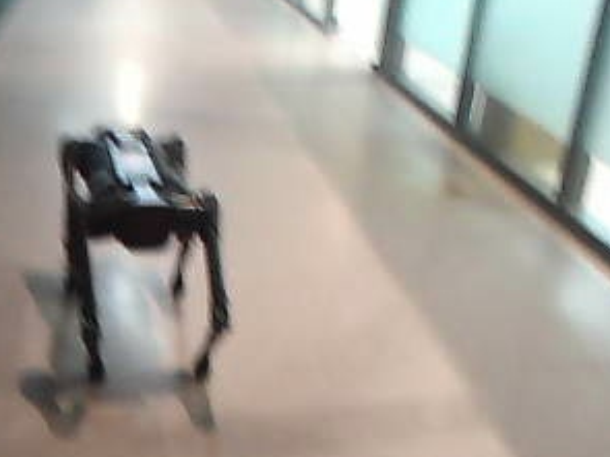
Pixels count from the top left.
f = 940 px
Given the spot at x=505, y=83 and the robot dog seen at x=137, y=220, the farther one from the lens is the spot at x=505, y=83.
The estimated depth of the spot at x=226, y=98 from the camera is 485 cm.
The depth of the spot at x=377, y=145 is 426 cm.
